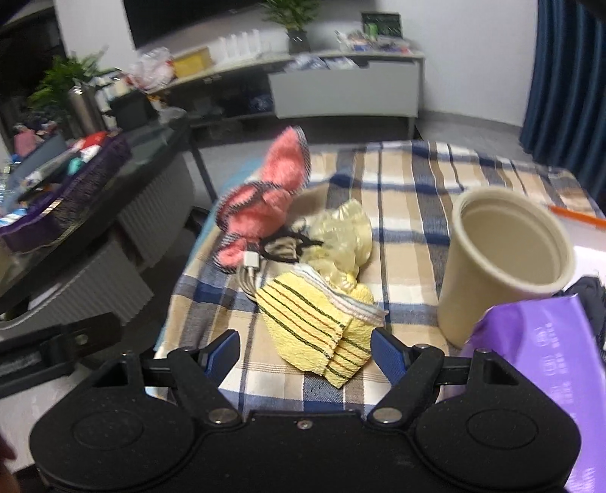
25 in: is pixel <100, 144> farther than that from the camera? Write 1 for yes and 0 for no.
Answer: 0
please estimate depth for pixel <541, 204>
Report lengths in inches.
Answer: 11.2
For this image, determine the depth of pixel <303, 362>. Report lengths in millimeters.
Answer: 179
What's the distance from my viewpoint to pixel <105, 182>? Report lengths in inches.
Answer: 13.3
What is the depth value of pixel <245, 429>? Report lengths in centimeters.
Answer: 5.2
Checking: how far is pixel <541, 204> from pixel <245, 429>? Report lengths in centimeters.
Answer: 43.0
